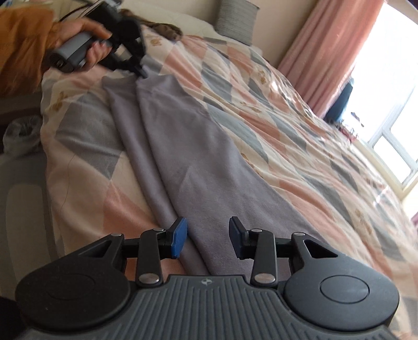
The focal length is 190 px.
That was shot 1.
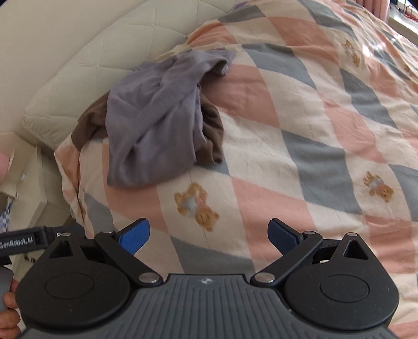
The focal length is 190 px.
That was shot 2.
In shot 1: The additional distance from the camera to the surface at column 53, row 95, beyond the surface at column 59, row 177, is 10.5 centimeters.
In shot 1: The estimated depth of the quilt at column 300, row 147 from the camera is 54.5 centimeters.
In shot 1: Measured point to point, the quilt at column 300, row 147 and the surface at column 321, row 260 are 55.5 centimeters apart.
